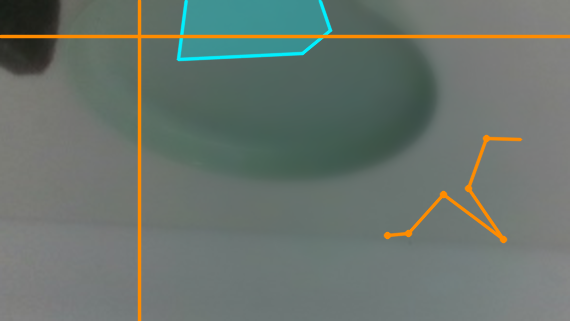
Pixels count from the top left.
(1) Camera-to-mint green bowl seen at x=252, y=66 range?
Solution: 0.474 metres
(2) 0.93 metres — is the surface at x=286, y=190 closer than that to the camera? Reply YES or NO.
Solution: YES
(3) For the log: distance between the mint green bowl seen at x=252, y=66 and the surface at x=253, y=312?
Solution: 0.224 metres
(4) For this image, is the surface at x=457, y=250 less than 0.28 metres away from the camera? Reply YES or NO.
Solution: NO
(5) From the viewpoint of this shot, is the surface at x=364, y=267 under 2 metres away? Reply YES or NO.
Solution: YES
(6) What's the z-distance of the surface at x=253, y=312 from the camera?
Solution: 0.631 metres
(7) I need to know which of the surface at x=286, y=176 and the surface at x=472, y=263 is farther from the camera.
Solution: the surface at x=472, y=263
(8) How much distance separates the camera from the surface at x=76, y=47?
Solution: 0.462 metres
